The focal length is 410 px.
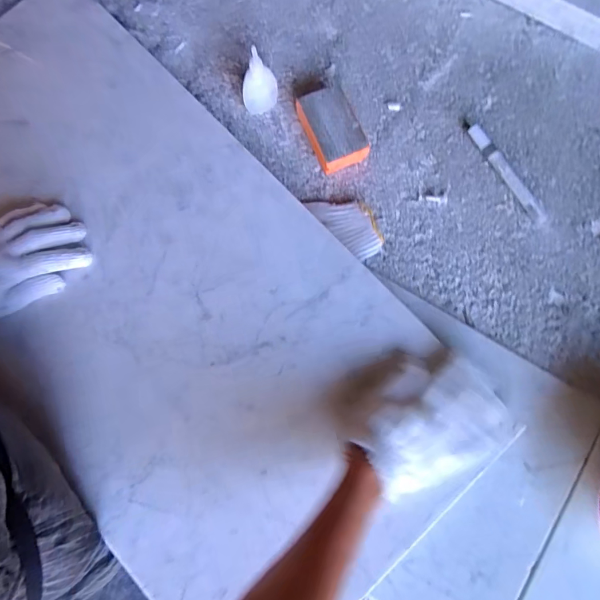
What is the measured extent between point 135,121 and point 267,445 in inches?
16.41

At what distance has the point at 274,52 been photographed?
541 mm

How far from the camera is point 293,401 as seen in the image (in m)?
0.436

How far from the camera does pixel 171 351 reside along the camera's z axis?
0.454m

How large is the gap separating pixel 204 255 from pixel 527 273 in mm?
381

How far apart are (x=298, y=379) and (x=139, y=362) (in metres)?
0.177

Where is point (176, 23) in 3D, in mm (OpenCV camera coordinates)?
(-167, -374, 554)

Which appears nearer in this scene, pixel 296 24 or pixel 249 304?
pixel 249 304

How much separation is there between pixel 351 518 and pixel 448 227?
13.48 inches

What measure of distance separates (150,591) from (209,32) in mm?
670

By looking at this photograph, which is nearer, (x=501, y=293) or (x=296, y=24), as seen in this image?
(x=501, y=293)

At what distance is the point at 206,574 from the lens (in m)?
0.415

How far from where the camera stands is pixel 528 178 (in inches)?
19.99

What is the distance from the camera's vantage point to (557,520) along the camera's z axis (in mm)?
432

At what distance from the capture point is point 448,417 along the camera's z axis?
41.1cm

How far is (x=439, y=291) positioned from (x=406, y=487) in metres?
0.221

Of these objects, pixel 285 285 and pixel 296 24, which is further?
pixel 296 24

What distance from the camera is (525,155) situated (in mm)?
512

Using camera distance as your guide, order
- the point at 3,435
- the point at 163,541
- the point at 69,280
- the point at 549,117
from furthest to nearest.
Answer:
the point at 549,117 > the point at 69,280 > the point at 163,541 > the point at 3,435

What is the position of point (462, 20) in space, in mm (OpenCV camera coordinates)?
(216, -371, 542)

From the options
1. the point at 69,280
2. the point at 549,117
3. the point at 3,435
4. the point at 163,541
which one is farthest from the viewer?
the point at 549,117

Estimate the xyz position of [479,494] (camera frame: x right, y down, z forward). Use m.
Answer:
(0.194, 0.211, 0.442)

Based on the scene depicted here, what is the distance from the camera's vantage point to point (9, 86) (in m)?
0.512
